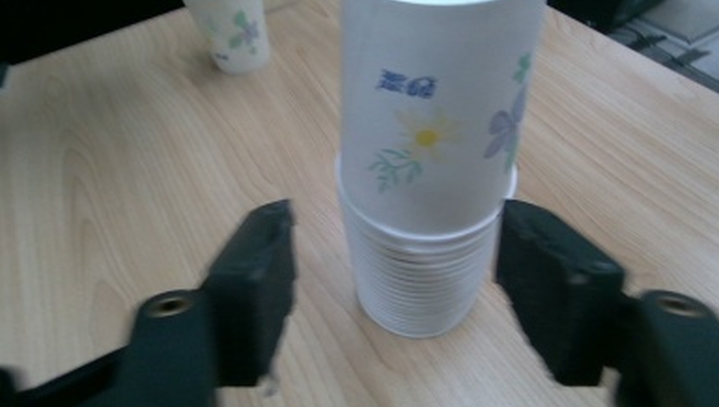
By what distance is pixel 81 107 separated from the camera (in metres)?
0.378

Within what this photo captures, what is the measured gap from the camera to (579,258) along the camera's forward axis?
7.1 centimetres

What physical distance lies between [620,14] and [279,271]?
71.45 inches

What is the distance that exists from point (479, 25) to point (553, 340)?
7.1 cm

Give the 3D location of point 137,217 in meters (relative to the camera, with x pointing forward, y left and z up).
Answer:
(0.294, 0.161, -0.010)

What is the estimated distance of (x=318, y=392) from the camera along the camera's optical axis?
21.2 cm

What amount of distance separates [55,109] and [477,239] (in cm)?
41.1

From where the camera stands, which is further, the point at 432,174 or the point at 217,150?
the point at 217,150

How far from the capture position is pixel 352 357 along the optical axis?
0.223 meters

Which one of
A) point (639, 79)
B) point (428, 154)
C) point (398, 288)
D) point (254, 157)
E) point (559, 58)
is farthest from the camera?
point (559, 58)

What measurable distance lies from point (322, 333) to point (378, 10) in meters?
0.183

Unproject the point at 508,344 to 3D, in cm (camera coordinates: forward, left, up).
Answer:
(22.0, -8.2, -7.7)

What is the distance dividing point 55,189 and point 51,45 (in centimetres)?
24.6

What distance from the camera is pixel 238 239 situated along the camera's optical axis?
7.9 centimetres

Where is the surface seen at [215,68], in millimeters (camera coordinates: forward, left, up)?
(400, 141, 133)

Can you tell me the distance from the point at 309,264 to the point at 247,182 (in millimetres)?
89

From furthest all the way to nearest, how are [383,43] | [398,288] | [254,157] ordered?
[254,157], [398,288], [383,43]

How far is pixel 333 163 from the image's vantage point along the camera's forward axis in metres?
0.311

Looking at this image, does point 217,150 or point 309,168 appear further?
point 217,150

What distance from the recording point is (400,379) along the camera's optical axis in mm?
213

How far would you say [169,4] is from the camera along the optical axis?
0.493 m

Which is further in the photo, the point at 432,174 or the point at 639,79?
the point at 639,79

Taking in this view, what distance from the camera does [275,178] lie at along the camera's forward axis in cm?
30.7
